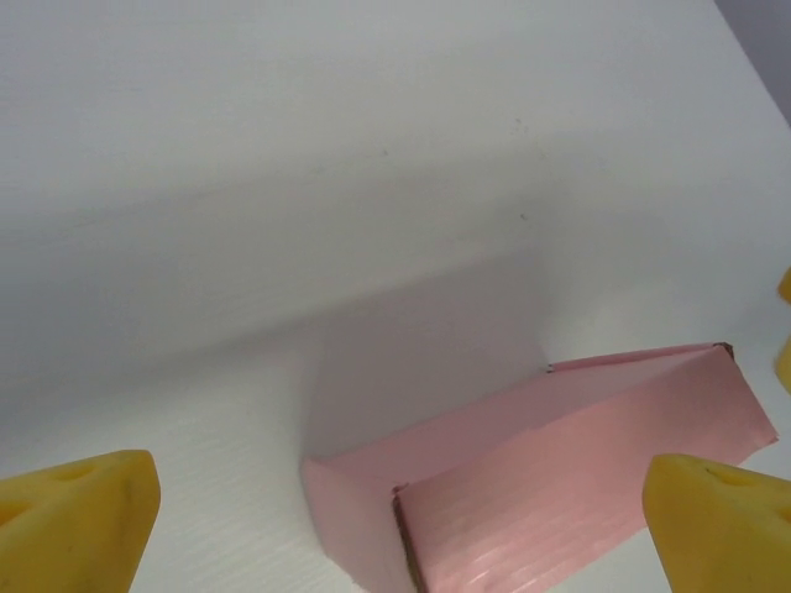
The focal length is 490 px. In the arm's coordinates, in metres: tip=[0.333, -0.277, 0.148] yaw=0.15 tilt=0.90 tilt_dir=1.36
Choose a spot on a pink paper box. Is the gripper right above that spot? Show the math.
Pink paper box: pixel (509, 491)
Spot straight below the gripper: (278, 480)
Error right in the picture ≈ 0.047 m
Error up in the picture ≈ -0.003 m
Picture right, in the arm's axes = (cos(yaw), sin(yaw)) = (cos(0.15), sin(0.15)) = (0.989, 0.149)
Picture up, in the arm's axes = (-sin(yaw), cos(yaw)) = (-0.149, 0.989)
Move = error right × picture right + error up × picture up = 0.047 × (0.989, 0.149) + (-0.003) × (-0.149, 0.989) = (0.047, 0.004) m
New position = tip + move = (0.333, -0.277) + (0.047, 0.004) = (0.380, -0.273) m
Length of the move = √(0.047² + 0.004²) = 0.047 m
Lined up (within 0.02 m)? 0.047 ≥ 0.02, so no
